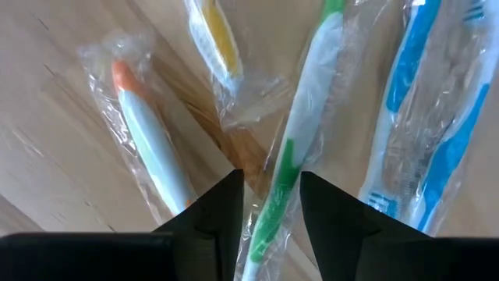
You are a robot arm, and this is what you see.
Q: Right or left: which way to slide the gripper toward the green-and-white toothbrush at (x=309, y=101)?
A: The answer is right.
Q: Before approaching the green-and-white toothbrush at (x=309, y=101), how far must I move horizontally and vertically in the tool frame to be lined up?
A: Move the gripper 1.4 cm right and 3.5 cm up.
